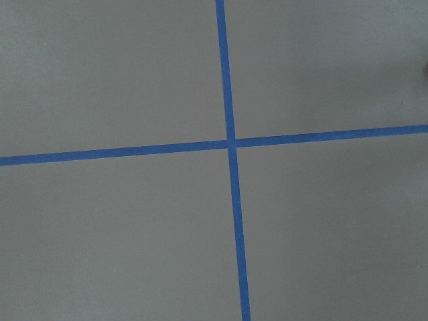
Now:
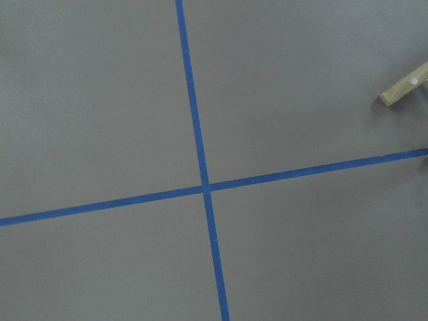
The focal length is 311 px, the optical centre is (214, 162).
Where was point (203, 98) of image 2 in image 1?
[236, 40]
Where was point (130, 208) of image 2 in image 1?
[143, 158]
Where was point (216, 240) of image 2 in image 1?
[238, 202]
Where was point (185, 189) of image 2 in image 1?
[207, 142]
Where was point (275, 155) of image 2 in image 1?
[313, 113]
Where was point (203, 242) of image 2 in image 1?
[223, 204]
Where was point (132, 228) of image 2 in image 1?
[144, 181]
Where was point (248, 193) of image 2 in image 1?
[278, 153]
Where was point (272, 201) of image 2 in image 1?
[305, 164]
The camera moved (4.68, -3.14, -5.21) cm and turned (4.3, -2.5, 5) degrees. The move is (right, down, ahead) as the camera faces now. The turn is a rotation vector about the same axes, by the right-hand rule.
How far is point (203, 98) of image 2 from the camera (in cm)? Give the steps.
In image 1: (236, 40)
Lens distortion: small
Corrected for the turn = (236, 40) rotated by (-4.3, 2.5, -5) degrees = (239, 64)
Disparity in x = 239 - 203 = 36 px
Pixels from centre = 239 - 214 = 25 px
Depth = (focal length * move right - pixels from centre * move ahead) / disparity = (311 * 4.68 - 25 * (-5.21)) / 36 = (1455.48 - (-130.25)) / 36 = 1585.73 / 36 = 44.0 cm
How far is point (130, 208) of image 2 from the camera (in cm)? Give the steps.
In image 1: (143, 158)
Lens distortion: small
Corrected for the turn = (143, 158) rotated by (-4.3, 2.5, -5) degrees = (158, 187)
Disparity in x = 158 - 130 = 28 px
Pixels from centre = 158 - 214 = -56 px
Depth = (focal length * move right - pixels from centre * move ahead) / disparity = (311 * 4.68 - (-56) * (-5.21)) / 28 = (1455.48 - 291.76) / 28 = 1163.72 / 28 = 41.6 cm
